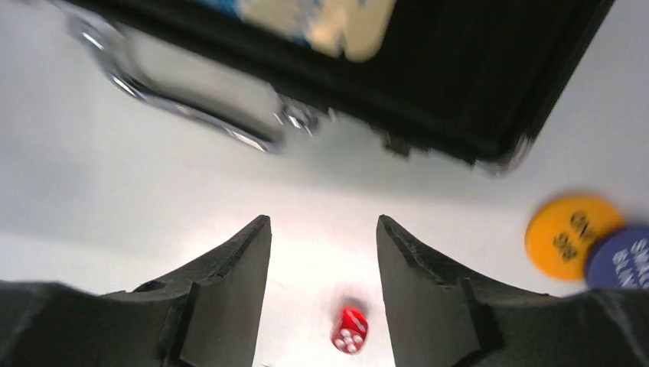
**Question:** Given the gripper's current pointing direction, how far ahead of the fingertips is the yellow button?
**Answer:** 10 mm

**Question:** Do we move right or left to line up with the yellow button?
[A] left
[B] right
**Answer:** [B]

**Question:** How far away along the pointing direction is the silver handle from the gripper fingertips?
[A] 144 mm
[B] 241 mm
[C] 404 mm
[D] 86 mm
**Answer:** [D]

